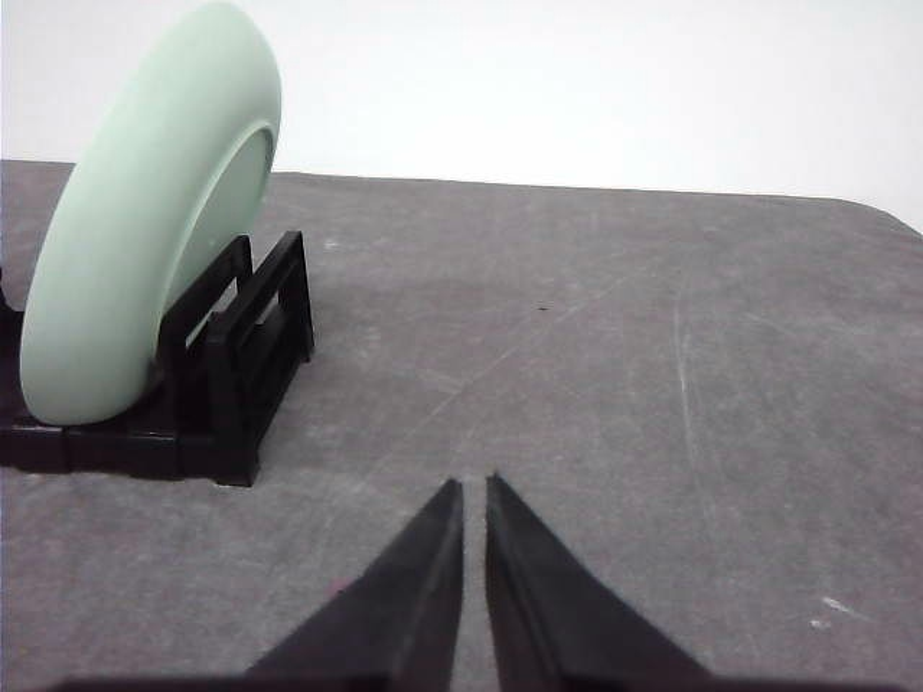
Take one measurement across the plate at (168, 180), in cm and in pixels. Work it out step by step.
Actual span ≈ 17.5 cm
Opposite edges: (31, 411), (262, 35)
Apparent span = √((262 − 31)² + (411 − 35)²) = 441 px
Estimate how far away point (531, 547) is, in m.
0.095
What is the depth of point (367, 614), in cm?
7.8
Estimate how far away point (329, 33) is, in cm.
63.8
